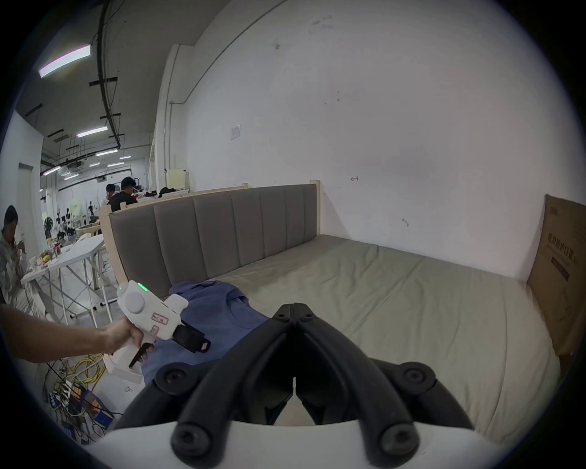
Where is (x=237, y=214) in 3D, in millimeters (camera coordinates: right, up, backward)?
(-241, 89, -726)

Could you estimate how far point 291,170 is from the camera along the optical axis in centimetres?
129.7

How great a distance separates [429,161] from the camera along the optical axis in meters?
0.66

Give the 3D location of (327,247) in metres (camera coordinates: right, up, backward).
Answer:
(0.200, -0.072, -0.980)

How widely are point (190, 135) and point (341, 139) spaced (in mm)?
3245

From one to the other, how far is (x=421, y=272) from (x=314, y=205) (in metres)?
0.76

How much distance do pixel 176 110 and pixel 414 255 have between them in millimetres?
5070

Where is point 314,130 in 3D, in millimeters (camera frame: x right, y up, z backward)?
(149, 729, -1062)

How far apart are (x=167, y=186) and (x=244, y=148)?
2418mm

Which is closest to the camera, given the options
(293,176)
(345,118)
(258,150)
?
(345,118)

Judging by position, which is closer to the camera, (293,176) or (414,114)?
(414,114)

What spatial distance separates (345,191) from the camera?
3.434ft

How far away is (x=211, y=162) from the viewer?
2.21 meters

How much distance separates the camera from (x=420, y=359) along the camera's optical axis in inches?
10.33

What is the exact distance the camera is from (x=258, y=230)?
82.3cm

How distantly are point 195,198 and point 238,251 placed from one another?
0.994 ft

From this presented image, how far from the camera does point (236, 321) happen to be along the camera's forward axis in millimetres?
441

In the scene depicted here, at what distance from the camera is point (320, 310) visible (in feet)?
1.61

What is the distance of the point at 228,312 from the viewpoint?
474 mm

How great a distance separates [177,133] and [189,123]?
25.33 inches

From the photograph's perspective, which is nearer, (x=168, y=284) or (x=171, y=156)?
(x=168, y=284)

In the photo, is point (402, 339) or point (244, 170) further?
point (244, 170)

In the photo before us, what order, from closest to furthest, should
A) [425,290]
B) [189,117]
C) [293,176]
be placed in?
[425,290]
[293,176]
[189,117]
